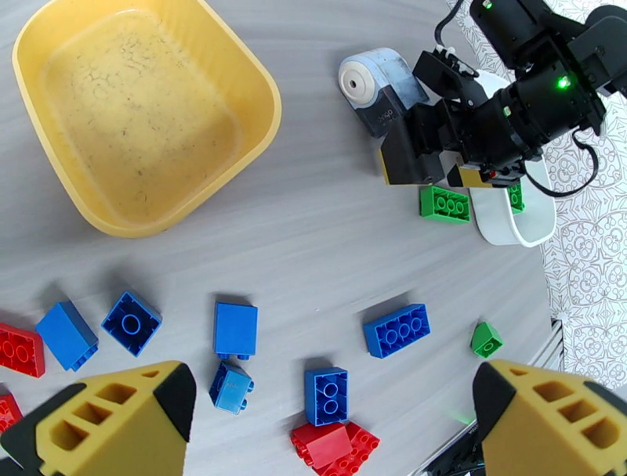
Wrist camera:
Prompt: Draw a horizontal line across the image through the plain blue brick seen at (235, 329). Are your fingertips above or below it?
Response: below

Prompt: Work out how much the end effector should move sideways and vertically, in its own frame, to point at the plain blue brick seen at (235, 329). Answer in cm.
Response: left by 6.7 and down by 8.7

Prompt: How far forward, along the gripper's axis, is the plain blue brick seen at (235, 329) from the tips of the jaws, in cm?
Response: 11.3

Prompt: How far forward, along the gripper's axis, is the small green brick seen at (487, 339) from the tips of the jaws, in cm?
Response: 18.8

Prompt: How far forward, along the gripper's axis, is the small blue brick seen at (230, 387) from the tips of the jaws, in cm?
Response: 7.4

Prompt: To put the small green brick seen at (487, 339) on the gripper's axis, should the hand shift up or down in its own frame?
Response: down

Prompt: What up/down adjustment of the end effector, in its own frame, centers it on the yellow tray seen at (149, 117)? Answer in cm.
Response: up by 6.1

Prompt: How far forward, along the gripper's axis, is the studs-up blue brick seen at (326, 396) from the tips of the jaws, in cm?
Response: 10.0

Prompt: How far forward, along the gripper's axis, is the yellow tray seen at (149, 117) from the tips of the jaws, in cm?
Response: 19.3

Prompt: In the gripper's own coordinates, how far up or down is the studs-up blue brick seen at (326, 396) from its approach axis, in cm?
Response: down by 15.3

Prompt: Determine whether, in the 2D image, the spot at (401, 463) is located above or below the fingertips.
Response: below

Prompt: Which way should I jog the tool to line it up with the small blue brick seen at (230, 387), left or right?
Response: left

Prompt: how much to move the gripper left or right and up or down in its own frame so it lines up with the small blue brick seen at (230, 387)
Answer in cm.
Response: left by 6.8 and down by 10.7

